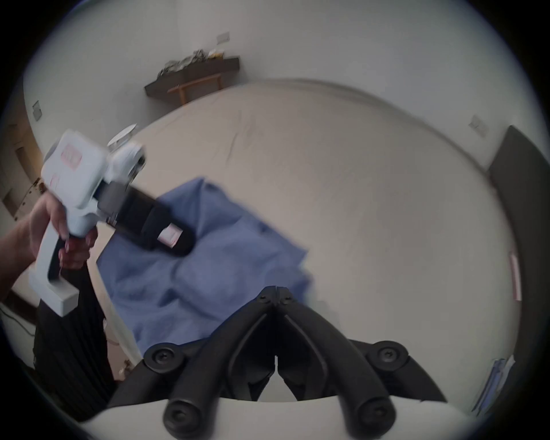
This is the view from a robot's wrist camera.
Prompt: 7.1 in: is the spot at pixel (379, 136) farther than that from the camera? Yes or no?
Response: yes

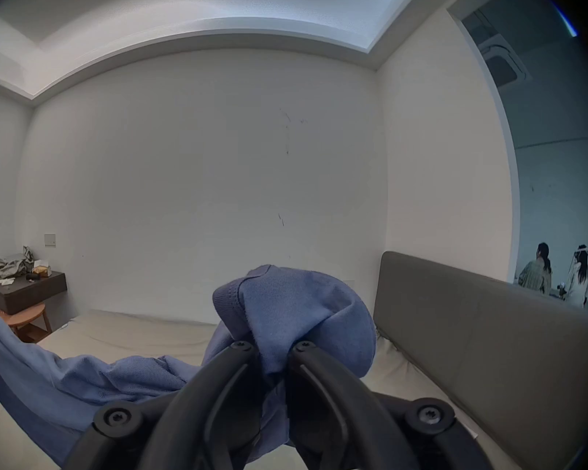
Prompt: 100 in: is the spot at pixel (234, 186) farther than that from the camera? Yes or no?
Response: no

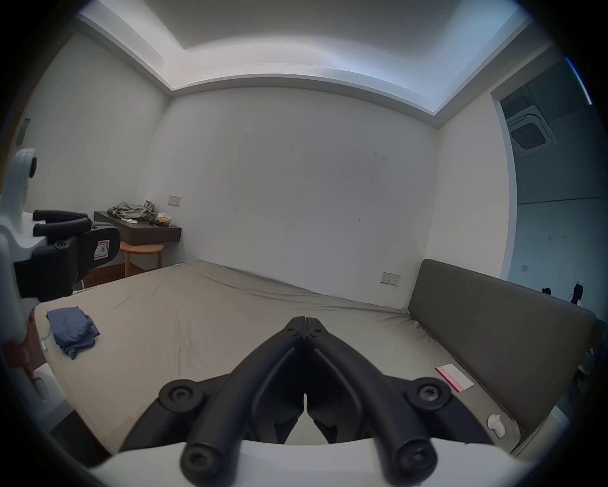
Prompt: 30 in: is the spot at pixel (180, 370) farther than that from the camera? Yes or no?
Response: no

